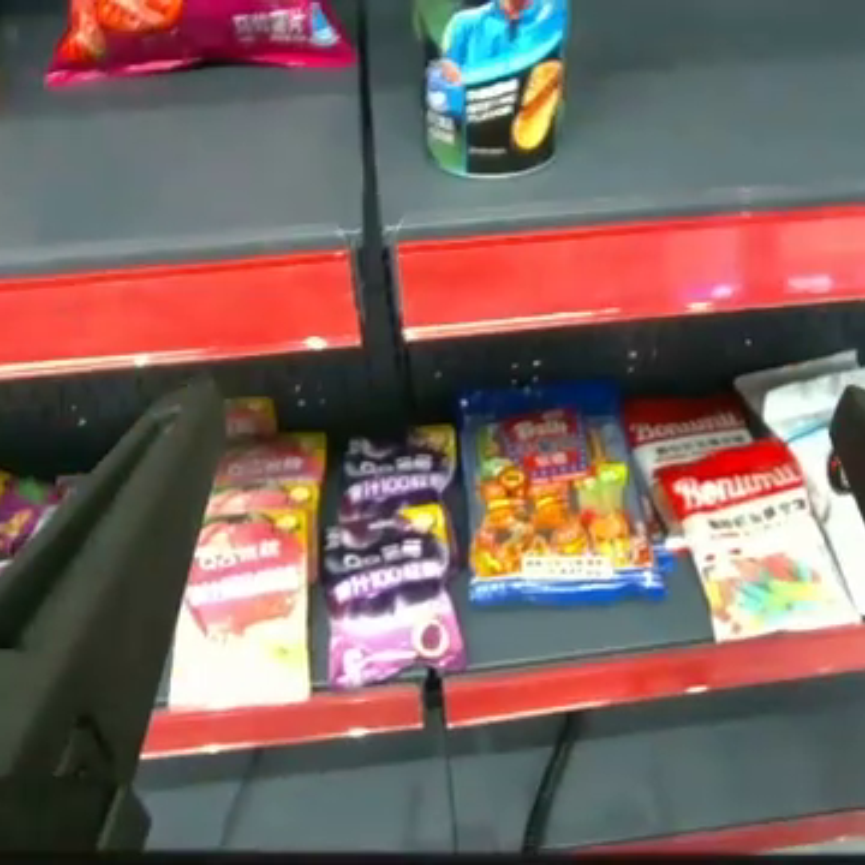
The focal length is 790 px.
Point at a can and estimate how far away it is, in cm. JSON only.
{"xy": [493, 44], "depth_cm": 30.8}
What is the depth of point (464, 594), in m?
0.66
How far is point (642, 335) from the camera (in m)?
0.78
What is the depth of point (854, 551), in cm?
68.5
